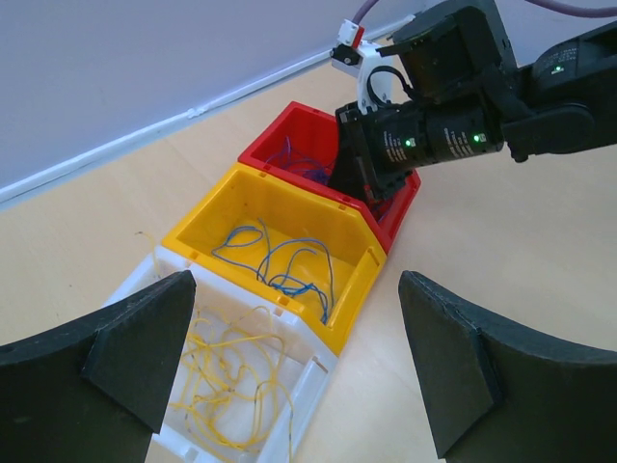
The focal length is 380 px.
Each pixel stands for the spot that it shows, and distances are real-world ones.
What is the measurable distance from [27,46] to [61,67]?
0.034m

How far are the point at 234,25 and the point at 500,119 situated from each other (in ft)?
1.330

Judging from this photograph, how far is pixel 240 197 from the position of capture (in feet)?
1.328

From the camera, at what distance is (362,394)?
1.113 feet

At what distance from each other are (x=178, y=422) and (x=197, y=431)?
1.8cm

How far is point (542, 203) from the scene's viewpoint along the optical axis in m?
0.486

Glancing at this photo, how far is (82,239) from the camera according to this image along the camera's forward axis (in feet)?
1.371

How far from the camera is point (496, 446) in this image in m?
0.075

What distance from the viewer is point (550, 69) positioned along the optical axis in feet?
0.847

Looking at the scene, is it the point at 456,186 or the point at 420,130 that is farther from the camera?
the point at 456,186

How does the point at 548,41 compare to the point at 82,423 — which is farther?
the point at 548,41

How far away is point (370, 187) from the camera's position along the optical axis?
369 mm

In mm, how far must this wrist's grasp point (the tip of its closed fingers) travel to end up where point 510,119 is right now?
214

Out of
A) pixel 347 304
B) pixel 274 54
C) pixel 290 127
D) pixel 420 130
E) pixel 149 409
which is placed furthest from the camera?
pixel 274 54

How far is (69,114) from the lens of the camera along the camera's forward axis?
1.474 feet

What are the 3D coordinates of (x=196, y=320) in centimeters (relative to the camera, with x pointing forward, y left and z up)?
(36.3, 11.1, -8.1)

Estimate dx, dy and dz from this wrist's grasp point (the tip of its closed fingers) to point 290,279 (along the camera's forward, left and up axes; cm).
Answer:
(24.9, 1.6, -2.8)

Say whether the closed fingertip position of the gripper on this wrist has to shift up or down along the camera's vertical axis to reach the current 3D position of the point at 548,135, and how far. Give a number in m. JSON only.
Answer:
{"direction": "up", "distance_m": 0.087}

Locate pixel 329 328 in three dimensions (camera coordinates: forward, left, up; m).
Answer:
(0.323, -0.015, -0.078)

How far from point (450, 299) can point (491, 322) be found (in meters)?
0.018

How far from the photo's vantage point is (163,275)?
1.061 ft

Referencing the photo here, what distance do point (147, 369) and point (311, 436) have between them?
25.2 centimetres

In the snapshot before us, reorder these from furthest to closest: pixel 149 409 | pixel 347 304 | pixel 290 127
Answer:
pixel 290 127 > pixel 347 304 > pixel 149 409

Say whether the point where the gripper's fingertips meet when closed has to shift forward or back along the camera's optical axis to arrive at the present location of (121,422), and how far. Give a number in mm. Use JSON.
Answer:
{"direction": "back", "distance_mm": 57}

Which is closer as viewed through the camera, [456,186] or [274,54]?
[456,186]

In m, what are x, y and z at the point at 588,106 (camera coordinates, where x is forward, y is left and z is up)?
(0.244, -0.181, 0.085)

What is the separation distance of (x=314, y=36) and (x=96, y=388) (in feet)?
2.206
